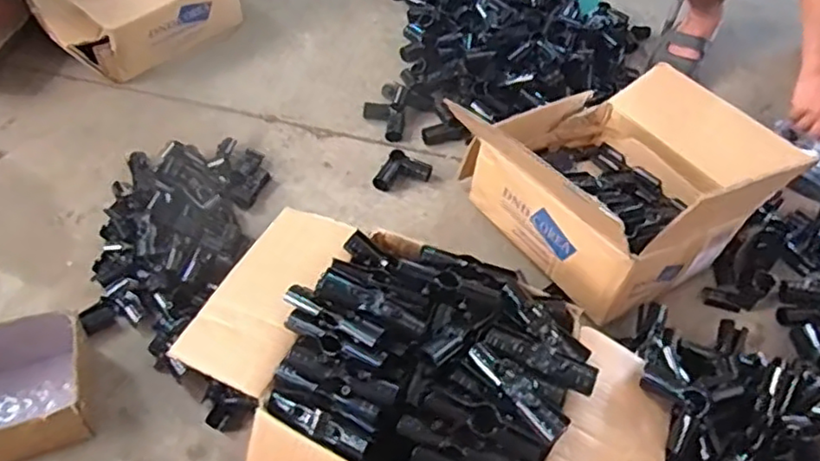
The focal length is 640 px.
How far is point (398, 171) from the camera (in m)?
1.10
